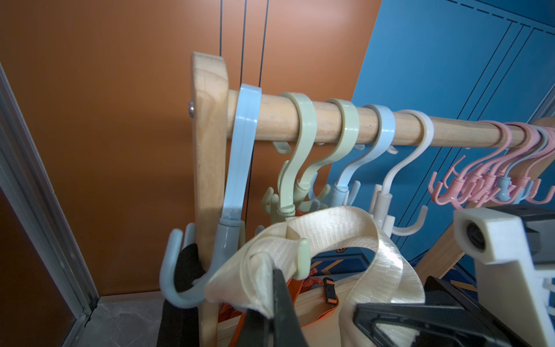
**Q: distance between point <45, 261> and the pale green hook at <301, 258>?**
60.8 centimetres

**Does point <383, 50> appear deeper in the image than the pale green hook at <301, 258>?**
yes

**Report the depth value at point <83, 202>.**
41.3 centimetres

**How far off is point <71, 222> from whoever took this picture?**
43.0 centimetres

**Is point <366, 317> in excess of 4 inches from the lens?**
yes

